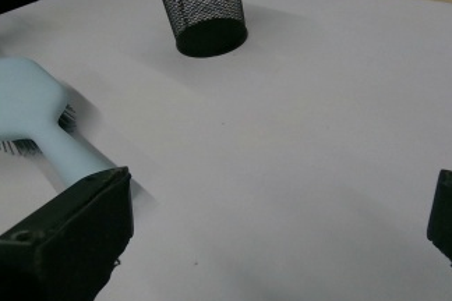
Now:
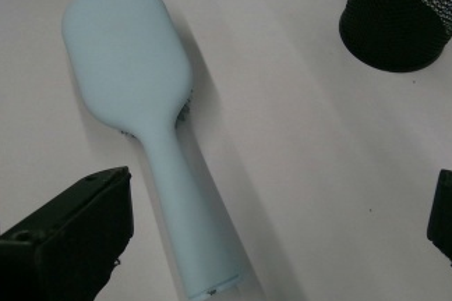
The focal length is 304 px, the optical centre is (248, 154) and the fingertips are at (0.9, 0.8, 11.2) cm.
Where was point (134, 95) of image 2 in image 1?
[18, 111]
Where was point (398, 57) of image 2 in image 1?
[217, 45]
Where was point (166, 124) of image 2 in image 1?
[50, 121]
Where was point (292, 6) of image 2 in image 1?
[142, 49]
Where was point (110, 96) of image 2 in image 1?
out of view
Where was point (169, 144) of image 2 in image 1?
[55, 131]
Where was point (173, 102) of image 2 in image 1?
[52, 106]
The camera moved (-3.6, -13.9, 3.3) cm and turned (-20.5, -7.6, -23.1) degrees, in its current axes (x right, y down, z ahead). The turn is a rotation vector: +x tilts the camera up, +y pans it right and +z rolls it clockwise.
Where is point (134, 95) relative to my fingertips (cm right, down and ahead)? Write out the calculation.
Same point in image 1: (18, 111)
Lens distortion: small
Without the rotation = (18, 111) rotated by (20.5, 7.6, 23.1) degrees = (102, -91)
Disparity in y = -91 - 95 = -186 px
Pixels from centre = -91 - 154 = -245 px
Depth = (focal length * move down - pixels from centre * move ahead) / disparity = (304 * (-13.9) - (-245) * 3.3) / (-186) = (-4225.6 - (-808.5)) / (-186) = -3417.1 / (-186) = 18.4 cm
Right of the camera = (x - centre x) * depth / focal length = (134 - 248) * 18.4 / 304 = -6.9 cm
Down from the camera = (y - centre y) * depth / focal length = (95 - 154) * 18.4 / 304 = -3.6 cm
Offset = (right, down, depth) - fingertips = (-6.9, -3.6, 18.4) - (0.9, 0.8, 11.2) = (-7.8, -4.4, 7.2) cm
Would the fingertips close on that exact spot? no
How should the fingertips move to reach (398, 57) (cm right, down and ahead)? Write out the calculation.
Same point in image 1: (217, 45)
Lens distortion: small
Without the rotation = (217, 45) rotated by (20.5, 7.6, 23.1) degrees = (336, -97)
Disparity in y = -97 - 57 = -154 px
Pixels from centre = -97 - 154 = -251 px
Depth = (focal length * move down - pixels from centre * move ahead) / disparity = (304 * (-13.9) - (-251) * 3.3) / (-154) = (-4225.6 - (-828.3)) / (-154) = -3397.3 / (-154) = 22.1 cm
Right of the camera = (x - centre x) * depth / focal length = (398 - 248) * 22.1 / 304 = 10.9 cm
Down from the camera = (y - centre y) * depth / focal length = (57 - 154) * 22.1 / 304 = -7.1 cm
Offset = (right, down, depth) - fingertips = (10.9, -7.1, 22.1) - (0.9, 0.8, 11.2) = (10.0, -7.9, 10.9) cm
Would the fingertips close on that exact spot? no
